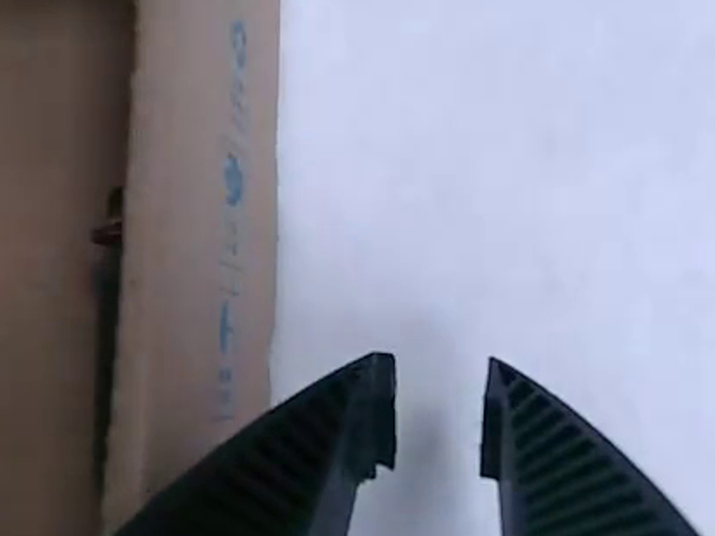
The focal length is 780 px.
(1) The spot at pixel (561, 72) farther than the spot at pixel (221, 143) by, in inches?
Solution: Close to 1.5 inches.
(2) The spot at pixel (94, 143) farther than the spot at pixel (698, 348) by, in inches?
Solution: Close to 1.0 inches.
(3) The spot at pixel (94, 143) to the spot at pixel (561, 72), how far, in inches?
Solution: About 4.3 inches apart.
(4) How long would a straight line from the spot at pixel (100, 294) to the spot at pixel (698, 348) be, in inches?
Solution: That's roughly 5.3 inches.
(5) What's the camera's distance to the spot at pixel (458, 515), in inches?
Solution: Approximately 6.6 inches.
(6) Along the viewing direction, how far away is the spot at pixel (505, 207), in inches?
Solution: It's roughly 7.0 inches from the lens.
